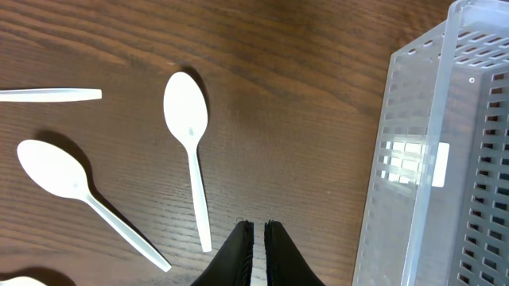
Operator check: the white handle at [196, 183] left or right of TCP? left
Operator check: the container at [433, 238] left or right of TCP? right
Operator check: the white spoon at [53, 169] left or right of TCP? left
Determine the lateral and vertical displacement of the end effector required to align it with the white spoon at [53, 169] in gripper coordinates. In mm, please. left by 178 mm and down by 47 mm
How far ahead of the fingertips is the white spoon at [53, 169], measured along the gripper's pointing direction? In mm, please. 119 mm
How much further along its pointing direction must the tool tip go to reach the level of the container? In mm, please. 126 mm
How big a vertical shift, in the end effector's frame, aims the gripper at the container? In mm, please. down by 135 mm
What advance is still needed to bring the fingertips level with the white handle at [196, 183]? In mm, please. 132 mm
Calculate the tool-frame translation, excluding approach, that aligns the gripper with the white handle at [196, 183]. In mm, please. left by 56 mm and down by 70 mm
